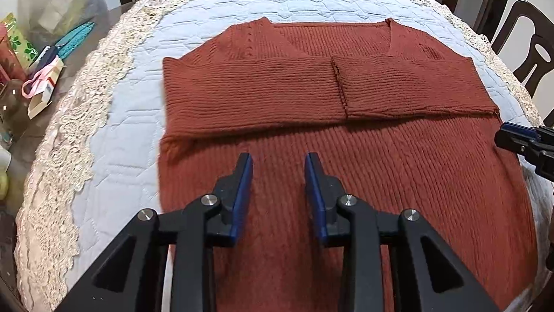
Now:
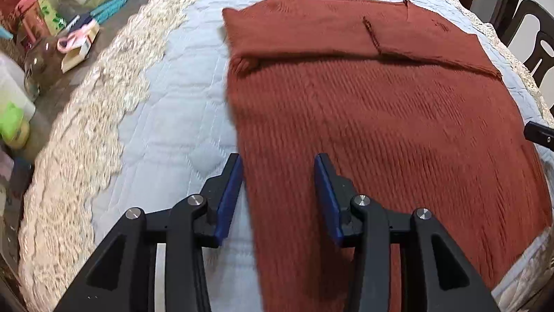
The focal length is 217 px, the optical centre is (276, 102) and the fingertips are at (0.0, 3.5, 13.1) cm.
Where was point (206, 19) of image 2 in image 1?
[153, 66]
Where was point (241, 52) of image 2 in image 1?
[170, 133]
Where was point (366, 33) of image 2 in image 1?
[332, 81]
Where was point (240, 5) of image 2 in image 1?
[189, 44]
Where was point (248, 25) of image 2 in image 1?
[187, 82]
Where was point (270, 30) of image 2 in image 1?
[211, 90]
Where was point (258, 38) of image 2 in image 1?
[194, 105]
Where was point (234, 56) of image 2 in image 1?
[163, 137]
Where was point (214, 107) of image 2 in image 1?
[149, 198]
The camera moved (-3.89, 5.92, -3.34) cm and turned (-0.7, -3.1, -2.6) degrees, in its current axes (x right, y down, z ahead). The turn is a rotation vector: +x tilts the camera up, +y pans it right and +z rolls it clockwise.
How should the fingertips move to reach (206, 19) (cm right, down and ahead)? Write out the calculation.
Match in image 1: (153, 66)
Lens distortion: too large to triangulate
Depth by eye ≈ 26.4 cm
Right of the camera ≈ -9.4 cm
Down from the camera ≈ -11.1 cm
From the fingertips = (right, down, depth) − fingertips = (-9.4, -11.1, 26.4) − (0.0, 3.5, 13.1) = (-9.4, -14.6, 13.3) cm
Is that point where the fingertips would close? no
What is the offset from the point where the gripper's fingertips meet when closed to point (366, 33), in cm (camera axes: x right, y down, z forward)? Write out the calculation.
Match in image 1: (332, 81)
Lens distortion: too large to triangulate
Depth by eye ≈ 21.5 cm
Right of the camera ≈ 9.8 cm
Down from the camera ≈ -7.6 cm
From the fingertips = (right, down, depth) − fingertips = (9.8, -7.6, 21.5) − (0.0, 3.5, 13.1) = (9.8, -11.1, 8.4) cm
Is that point where the fingertips would close? no
